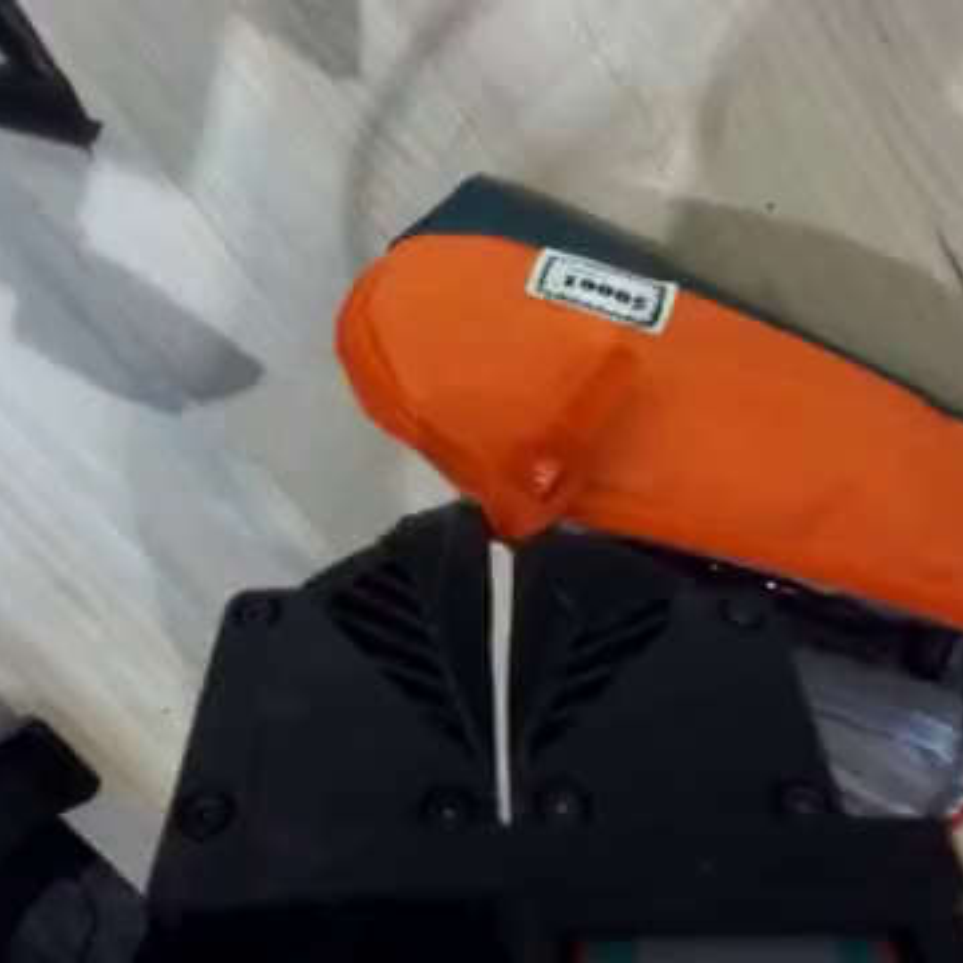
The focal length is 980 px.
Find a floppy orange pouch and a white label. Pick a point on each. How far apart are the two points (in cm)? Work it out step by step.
Floppy orange pouch: at (608, 399), depth ≈ 23.1 cm
White label: at (579, 282), depth ≈ 25.4 cm
Gap in the image plane ≈ 3.2 cm
Depth gap = 25.4 − 23.1 = 2.3 cm
Straight-line distance = √(gap in the image plane² + depth gap²) = √(3.2² + 2.3²) = 3.9 cm
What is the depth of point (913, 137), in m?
0.264
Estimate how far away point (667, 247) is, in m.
0.290
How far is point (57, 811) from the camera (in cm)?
43.9
